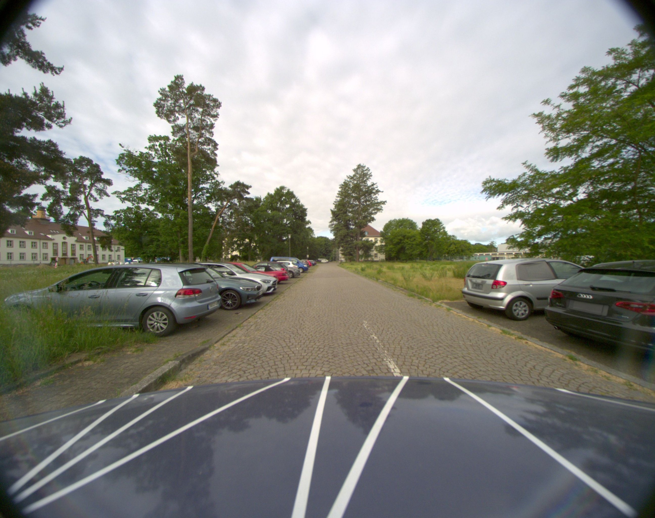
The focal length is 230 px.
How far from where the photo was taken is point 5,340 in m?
3.04

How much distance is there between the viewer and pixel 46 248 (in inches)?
3111

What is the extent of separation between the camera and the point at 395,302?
902 centimetres

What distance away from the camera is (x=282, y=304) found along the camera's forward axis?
29.5 ft

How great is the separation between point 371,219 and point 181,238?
46398mm

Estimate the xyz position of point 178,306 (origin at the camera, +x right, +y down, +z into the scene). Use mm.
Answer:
(-3025, 894, 4619)

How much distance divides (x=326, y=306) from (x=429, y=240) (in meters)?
55.8

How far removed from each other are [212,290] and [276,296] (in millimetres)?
5375

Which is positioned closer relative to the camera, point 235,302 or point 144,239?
point 235,302

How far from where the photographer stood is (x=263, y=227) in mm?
76916

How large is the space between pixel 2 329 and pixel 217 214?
2121 inches

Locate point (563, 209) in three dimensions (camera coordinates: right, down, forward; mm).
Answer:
(8697, -1931, 8540)

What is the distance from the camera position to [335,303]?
876cm

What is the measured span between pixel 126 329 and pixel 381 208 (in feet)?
228

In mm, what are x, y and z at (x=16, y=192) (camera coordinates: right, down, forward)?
(-6989, -1547, 5148)

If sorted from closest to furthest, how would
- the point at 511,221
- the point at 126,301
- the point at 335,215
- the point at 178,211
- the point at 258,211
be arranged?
the point at 126,301
the point at 511,221
the point at 178,211
the point at 258,211
the point at 335,215

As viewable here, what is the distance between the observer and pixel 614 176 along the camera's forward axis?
23.0 feet

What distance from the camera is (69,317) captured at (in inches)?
166

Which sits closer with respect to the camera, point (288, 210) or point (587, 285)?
point (587, 285)

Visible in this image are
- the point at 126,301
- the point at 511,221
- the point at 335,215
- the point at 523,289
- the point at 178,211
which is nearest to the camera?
the point at 126,301

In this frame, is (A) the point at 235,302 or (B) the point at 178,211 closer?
(A) the point at 235,302

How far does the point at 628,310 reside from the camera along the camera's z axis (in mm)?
3154

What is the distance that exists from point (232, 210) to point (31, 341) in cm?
5471
